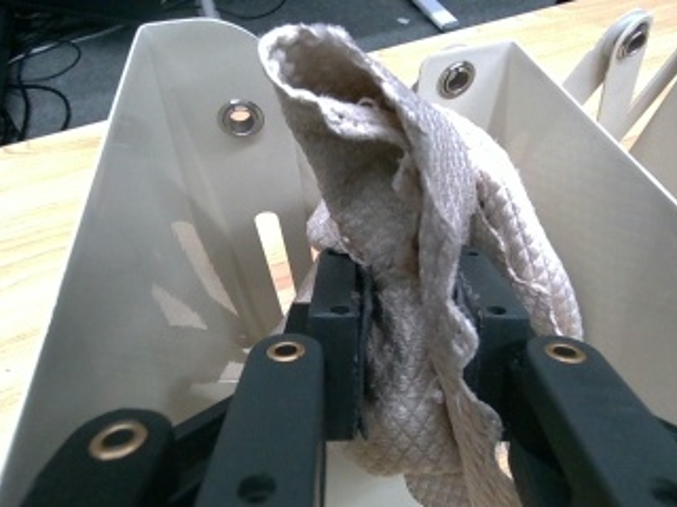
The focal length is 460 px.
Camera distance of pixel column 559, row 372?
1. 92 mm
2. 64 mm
2.
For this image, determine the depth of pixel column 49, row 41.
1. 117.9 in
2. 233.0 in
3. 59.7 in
3.
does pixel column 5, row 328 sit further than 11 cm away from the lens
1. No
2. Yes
2.
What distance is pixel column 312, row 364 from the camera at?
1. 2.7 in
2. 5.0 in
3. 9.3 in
1.
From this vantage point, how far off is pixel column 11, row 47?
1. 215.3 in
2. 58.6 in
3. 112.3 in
2.
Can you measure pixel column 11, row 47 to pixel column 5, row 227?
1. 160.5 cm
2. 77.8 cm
1.
